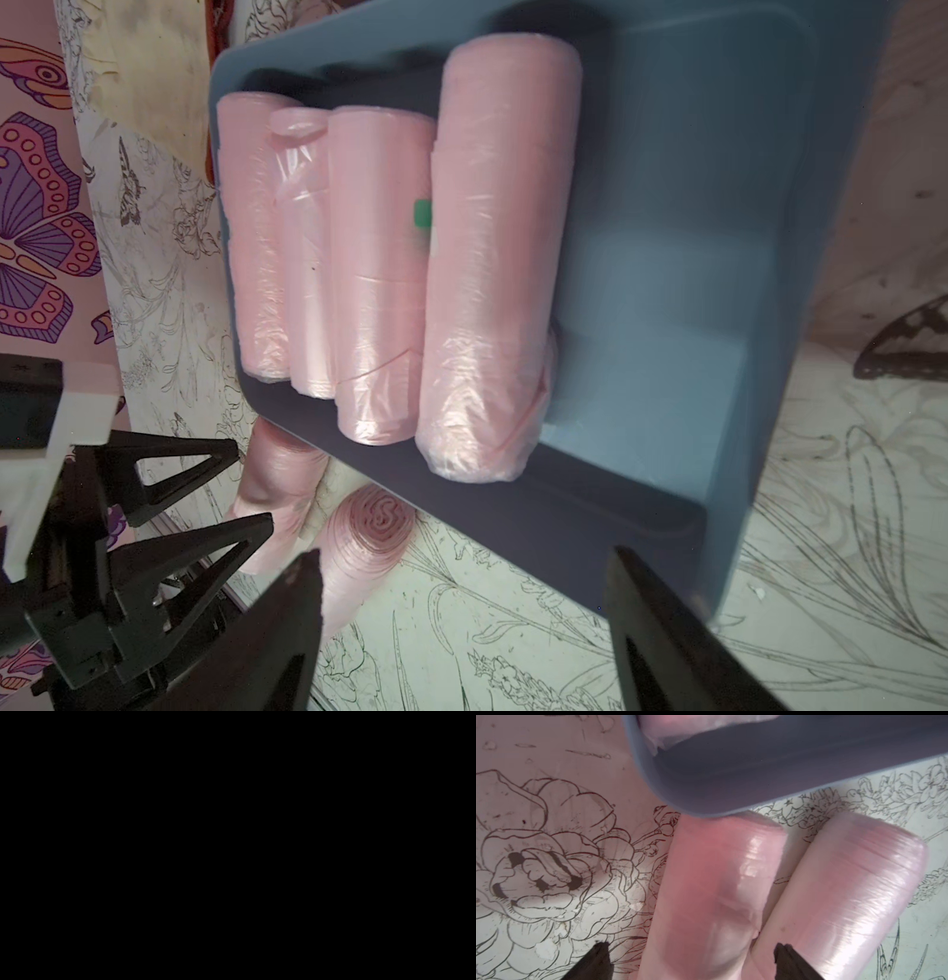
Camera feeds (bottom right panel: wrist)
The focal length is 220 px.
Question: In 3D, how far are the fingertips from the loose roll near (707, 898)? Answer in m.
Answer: 0.030m

